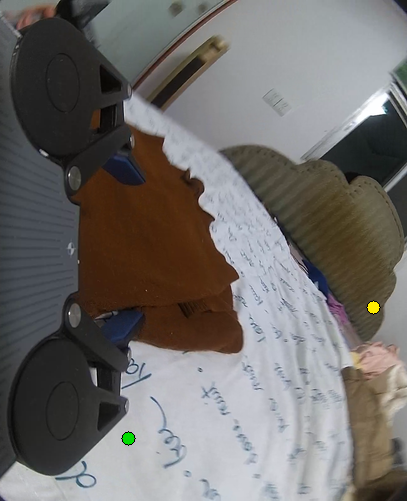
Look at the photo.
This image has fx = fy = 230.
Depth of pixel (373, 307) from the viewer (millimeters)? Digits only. 1546
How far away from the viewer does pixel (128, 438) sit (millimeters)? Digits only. 98
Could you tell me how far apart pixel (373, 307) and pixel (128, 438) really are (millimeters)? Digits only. 2170
